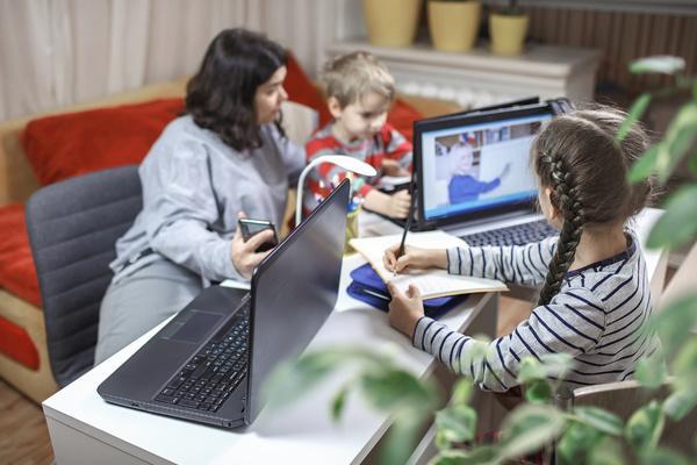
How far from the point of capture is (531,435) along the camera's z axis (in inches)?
18.4

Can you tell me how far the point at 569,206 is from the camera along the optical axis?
1.18m

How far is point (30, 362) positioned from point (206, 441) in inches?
49.5

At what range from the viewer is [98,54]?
2807 mm

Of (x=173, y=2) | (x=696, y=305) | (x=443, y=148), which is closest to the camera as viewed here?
(x=696, y=305)

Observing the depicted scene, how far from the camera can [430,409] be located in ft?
1.59

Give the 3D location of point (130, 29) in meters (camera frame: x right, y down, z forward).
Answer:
(-0.88, -0.82, 2.87)

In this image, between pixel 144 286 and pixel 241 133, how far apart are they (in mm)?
458

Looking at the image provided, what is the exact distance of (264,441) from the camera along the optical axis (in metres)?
1.09

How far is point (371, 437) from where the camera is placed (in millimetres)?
1093

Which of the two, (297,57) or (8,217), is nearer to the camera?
(8,217)

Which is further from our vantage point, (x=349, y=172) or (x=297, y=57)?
(x=297, y=57)

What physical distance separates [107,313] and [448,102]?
76.5 inches

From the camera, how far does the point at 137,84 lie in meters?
2.97

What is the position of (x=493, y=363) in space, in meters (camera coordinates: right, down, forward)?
(0.24, 0.22, 1.20)

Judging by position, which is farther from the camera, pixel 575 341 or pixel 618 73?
pixel 618 73

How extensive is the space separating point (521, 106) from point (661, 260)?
518mm

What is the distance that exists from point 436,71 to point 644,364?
2.97 m

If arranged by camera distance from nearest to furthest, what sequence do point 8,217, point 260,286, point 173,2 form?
1. point 260,286
2. point 8,217
3. point 173,2

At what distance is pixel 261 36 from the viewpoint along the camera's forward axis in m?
1.89

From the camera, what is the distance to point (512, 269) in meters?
1.53

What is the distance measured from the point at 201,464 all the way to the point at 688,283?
4.02ft

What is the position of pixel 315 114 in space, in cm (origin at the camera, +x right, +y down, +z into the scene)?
(-14, -51, 305)
